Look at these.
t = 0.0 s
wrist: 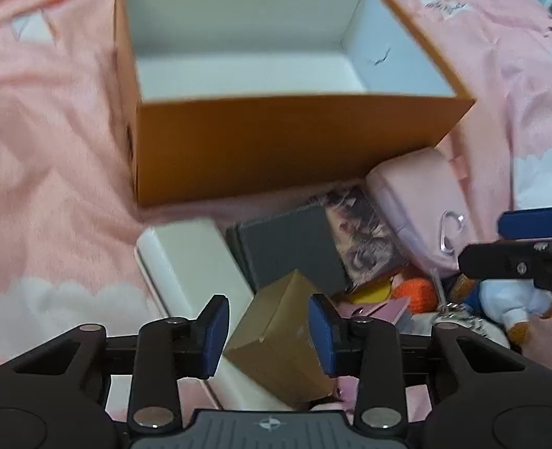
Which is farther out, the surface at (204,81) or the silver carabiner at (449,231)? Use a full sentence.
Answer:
Of the pair the surface at (204,81) and the silver carabiner at (449,231), the one farther out is the surface at (204,81).
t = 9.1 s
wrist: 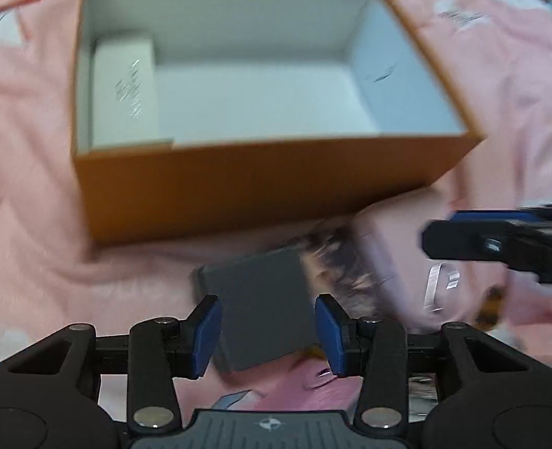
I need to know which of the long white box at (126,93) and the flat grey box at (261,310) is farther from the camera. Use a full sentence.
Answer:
Given the long white box at (126,93) and the flat grey box at (261,310), the farther one from the lens is the long white box.
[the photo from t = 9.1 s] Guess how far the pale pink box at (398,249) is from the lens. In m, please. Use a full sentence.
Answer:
From the lens, the pale pink box at (398,249) is about 0.291 m away.
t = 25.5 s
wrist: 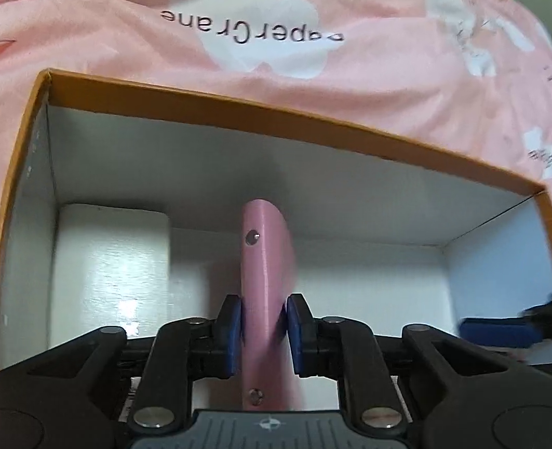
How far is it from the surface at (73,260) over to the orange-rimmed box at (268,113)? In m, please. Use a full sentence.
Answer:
The Euclidean distance from the surface at (73,260) to the orange-rimmed box at (268,113) measures 0.110 m.
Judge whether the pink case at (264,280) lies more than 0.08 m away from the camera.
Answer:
yes
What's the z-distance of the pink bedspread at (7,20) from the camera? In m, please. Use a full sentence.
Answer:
The camera's distance to the pink bedspread at (7,20) comes out to 0.183 m.
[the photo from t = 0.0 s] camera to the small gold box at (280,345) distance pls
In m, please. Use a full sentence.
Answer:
Measured from the camera, the small gold box at (280,345) is 0.206 m away.
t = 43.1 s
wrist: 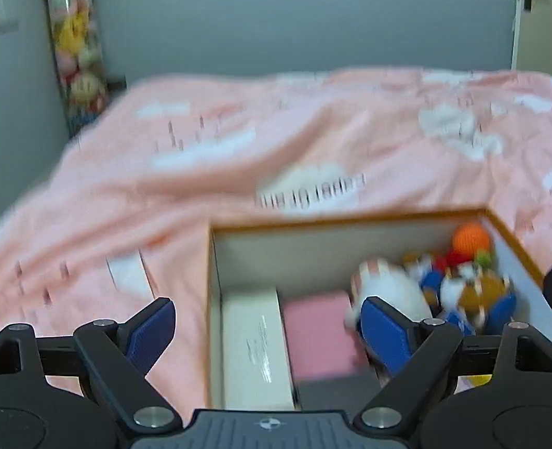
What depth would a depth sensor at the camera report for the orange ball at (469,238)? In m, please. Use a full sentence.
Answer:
The camera sees the orange ball at (469,238) at a depth of 0.368 m.
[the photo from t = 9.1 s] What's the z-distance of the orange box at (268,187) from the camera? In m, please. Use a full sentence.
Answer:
Seen from the camera, the orange box at (268,187) lies at a depth of 0.239 m.
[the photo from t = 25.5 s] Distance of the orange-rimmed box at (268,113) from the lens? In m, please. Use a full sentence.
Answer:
The camera depth at the orange-rimmed box at (268,113) is 0.137 m.
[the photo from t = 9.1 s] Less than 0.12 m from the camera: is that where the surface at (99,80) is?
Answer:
no
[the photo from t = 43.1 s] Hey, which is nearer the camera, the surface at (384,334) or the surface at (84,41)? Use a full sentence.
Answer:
Between the surface at (84,41) and the surface at (384,334), the nearer to the camera turns out to be the surface at (384,334).
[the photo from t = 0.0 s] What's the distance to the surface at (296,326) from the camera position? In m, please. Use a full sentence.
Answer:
The camera depth at the surface at (296,326) is 0.215 m.
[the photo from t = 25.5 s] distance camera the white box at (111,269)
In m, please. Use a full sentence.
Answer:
Measured from the camera, the white box at (111,269) is 0.167 m away.
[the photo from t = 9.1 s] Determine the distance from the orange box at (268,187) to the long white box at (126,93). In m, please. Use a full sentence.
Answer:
The actual distance between the orange box at (268,187) and the long white box at (126,93) is close to 0.156 m.
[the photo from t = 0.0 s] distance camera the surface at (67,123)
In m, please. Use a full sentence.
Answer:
From the lens, the surface at (67,123) is about 0.286 m away.
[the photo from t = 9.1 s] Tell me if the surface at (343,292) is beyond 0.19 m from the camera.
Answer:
yes
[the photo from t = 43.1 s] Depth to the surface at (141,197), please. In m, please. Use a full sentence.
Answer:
From where the picture was taken, the surface at (141,197) is about 0.505 m away.
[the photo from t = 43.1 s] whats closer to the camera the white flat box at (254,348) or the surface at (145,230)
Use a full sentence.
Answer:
Checking the white flat box at (254,348) against the surface at (145,230), the one with less depth is the white flat box at (254,348).
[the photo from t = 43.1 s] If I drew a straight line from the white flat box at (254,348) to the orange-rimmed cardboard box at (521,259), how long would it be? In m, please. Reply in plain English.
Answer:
Straight-line distance, the white flat box at (254,348) to the orange-rimmed cardboard box at (521,259): 0.266 m.
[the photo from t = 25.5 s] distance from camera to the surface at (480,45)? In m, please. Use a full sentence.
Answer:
From where the picture was taken, the surface at (480,45) is about 0.582 m away.
